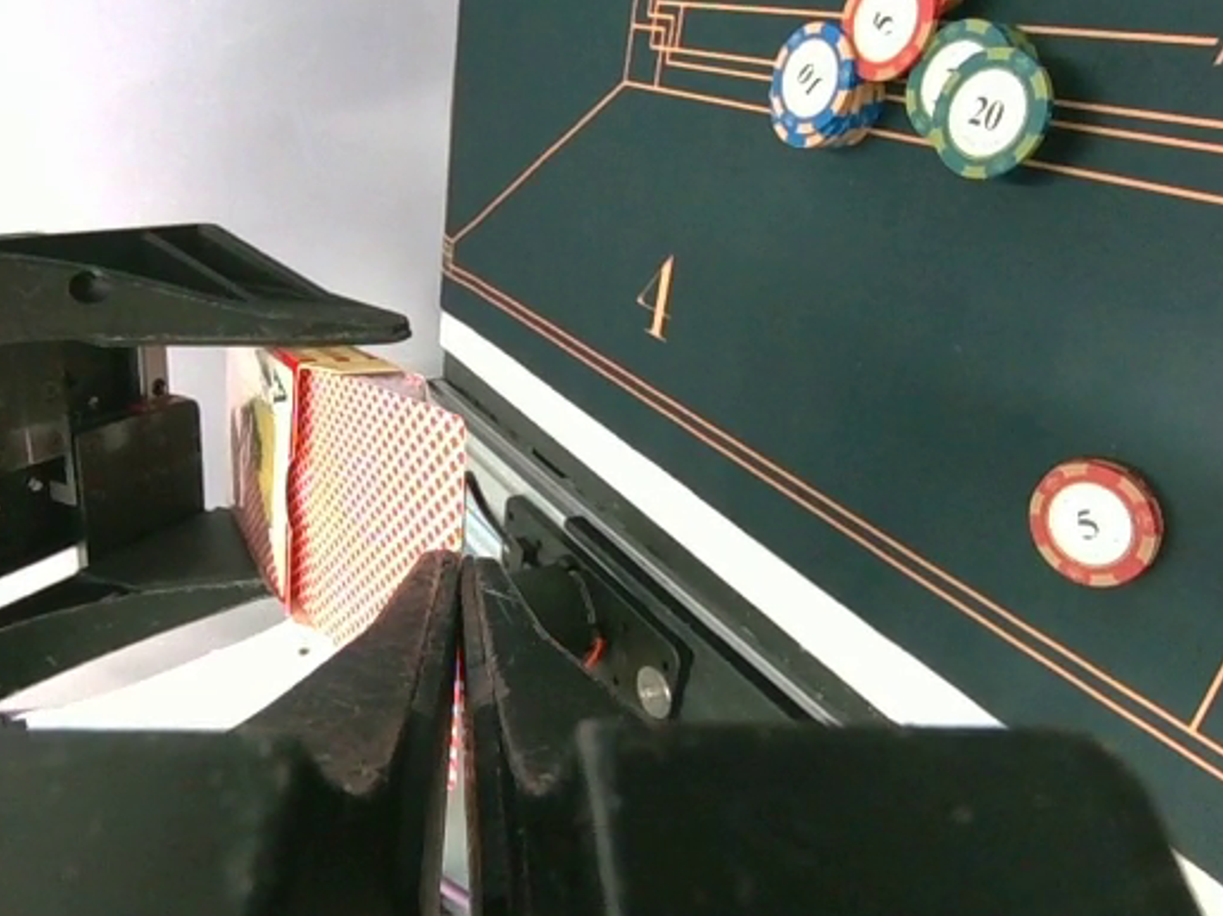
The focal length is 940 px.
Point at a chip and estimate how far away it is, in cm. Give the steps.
Position in the image: (1093, 512)
Endpoints: (1095, 460), (1095, 586)
Apparent span = 586 − 460 = 126 px
Actual span ≈ 4.1 cm
Distance from the camera = focal length × actual span / apparent span = 940 × 4.1 / 126 = 30.6 cm
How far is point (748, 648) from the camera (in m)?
0.474
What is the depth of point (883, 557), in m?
0.382
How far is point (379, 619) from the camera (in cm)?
10.9
